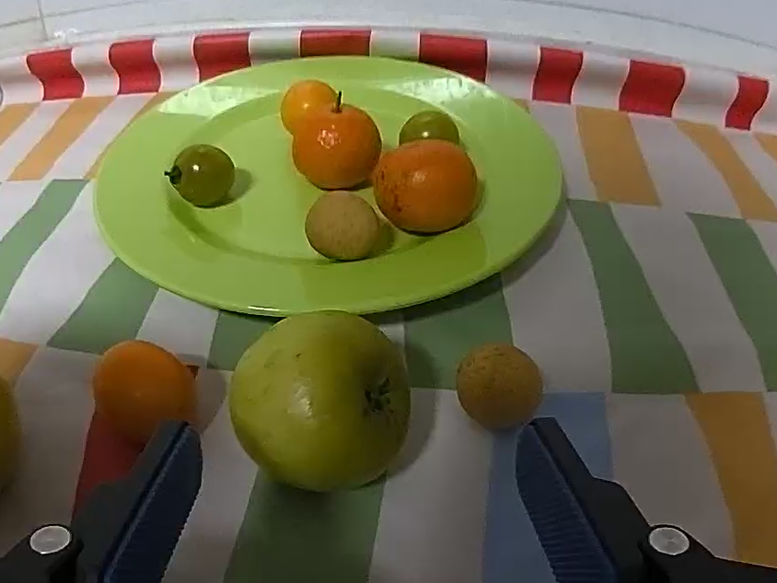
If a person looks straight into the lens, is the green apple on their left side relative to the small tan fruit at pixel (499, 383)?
No
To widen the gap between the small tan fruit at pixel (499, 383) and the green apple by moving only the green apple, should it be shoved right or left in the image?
Left
